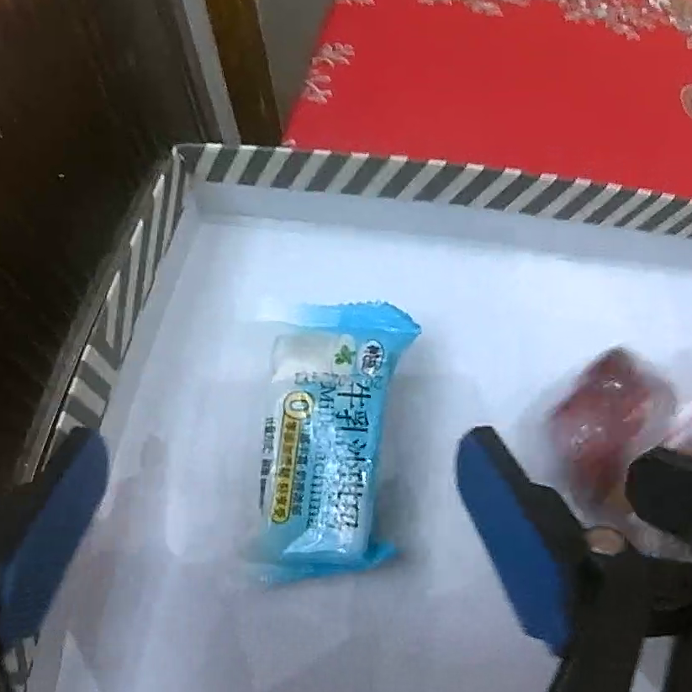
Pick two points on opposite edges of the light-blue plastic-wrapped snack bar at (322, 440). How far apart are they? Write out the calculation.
Physical size ≈ 3.1 cm
Endpoints: (263, 434), (380, 446)
Apparent size = √((380 - 263)² + (446 - 434)²) = 118 px
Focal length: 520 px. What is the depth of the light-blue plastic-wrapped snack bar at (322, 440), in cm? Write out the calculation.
Depth = focal length × physical size / apparent size = 520 × 3.1 / 118 = 13.7 cm
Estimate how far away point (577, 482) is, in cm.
11.2
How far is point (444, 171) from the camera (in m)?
0.16
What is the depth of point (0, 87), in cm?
30.2
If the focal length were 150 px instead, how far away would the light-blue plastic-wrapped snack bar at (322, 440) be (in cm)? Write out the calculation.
Depth = focal length × physical size / apparent size = 150 × 3.1 / 118 = 3.9 cm
